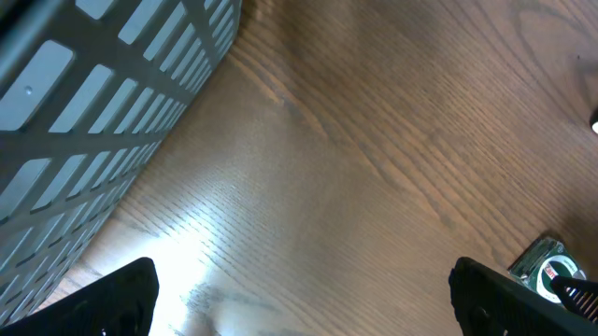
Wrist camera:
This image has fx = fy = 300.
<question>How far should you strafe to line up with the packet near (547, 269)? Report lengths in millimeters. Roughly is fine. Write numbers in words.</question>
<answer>Right by two hundred eighty-eight millimetres.</answer>
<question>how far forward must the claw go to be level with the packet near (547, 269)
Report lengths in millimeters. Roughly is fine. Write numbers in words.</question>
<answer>One hundred ninety-four millimetres.</answer>
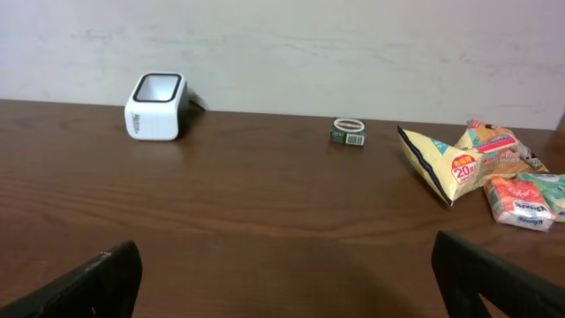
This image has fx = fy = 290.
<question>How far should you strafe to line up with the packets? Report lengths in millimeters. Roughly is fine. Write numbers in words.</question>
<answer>Right by three hundred seven millimetres.</answer>
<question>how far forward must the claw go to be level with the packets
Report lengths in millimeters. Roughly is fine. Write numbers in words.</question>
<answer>Two hundred thirty-seven millimetres.</answer>
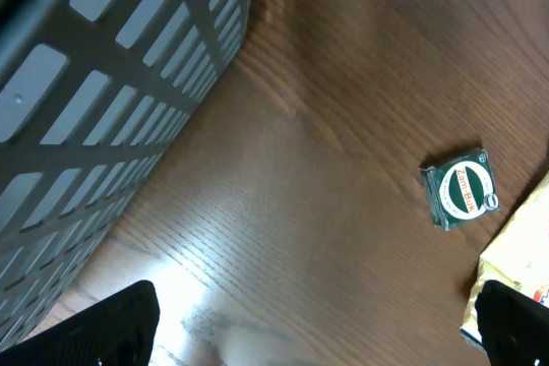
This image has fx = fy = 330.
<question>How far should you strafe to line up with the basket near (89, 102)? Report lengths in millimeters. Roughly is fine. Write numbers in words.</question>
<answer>Left by seventy-eight millimetres.</answer>
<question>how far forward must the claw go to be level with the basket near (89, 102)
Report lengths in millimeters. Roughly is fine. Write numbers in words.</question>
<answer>Forty-four millimetres.</answer>
